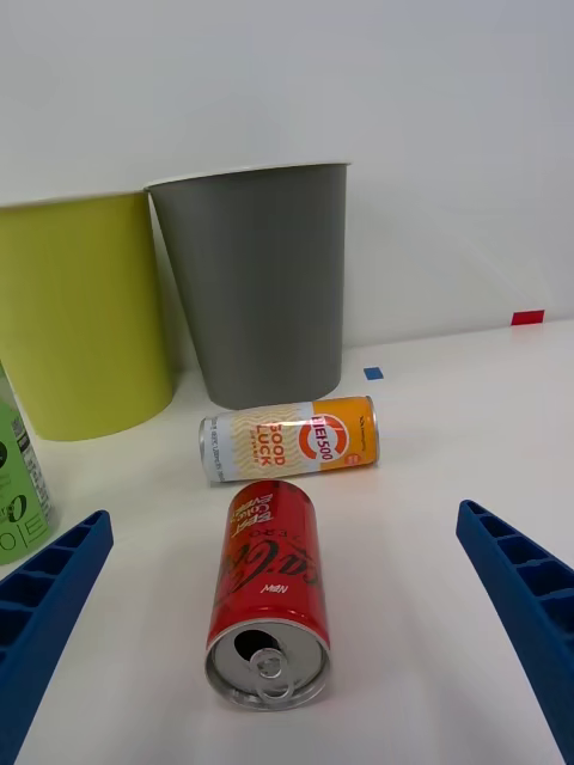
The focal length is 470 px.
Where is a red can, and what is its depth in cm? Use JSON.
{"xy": [268, 589], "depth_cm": 19.5}
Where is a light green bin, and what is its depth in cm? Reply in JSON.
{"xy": [77, 313], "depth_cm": 42.8}
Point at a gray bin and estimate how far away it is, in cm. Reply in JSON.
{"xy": [258, 279], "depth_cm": 42.9}
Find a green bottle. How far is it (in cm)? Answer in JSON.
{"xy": [18, 477], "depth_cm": 30.6}
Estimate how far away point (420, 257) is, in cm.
59.9
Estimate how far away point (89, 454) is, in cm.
44.9
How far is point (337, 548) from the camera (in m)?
0.288
